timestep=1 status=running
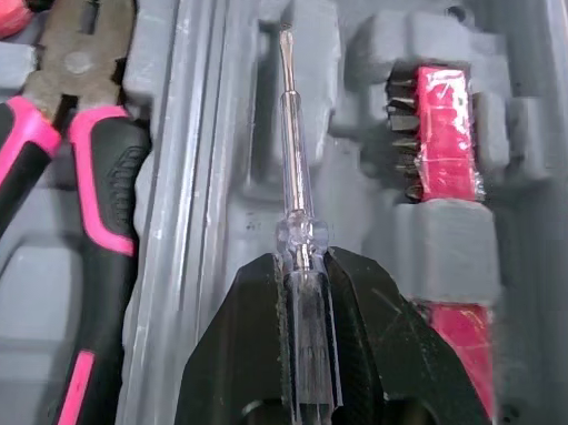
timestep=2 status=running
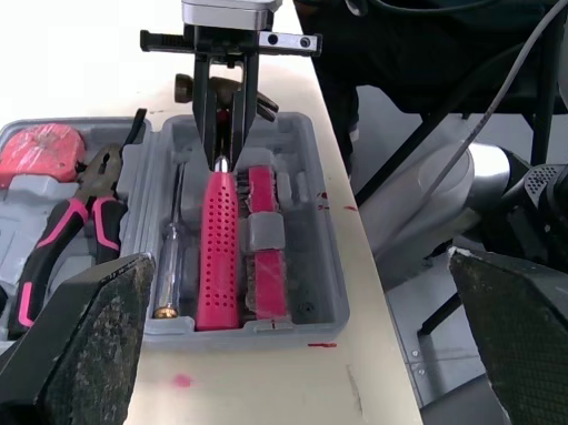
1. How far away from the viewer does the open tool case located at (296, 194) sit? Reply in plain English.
Approximately 30.4 cm.
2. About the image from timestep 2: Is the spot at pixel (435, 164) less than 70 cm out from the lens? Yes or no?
yes
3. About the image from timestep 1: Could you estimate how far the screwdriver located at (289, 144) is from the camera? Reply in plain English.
Approximately 11.1 cm.
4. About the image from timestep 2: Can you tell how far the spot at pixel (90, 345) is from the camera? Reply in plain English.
6.5 cm from the camera.
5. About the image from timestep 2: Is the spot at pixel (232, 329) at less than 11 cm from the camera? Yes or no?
no
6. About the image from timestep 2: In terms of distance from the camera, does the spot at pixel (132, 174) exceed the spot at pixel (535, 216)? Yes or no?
no
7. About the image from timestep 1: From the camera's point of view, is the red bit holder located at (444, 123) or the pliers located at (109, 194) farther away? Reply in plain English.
The farther one is the red bit holder.
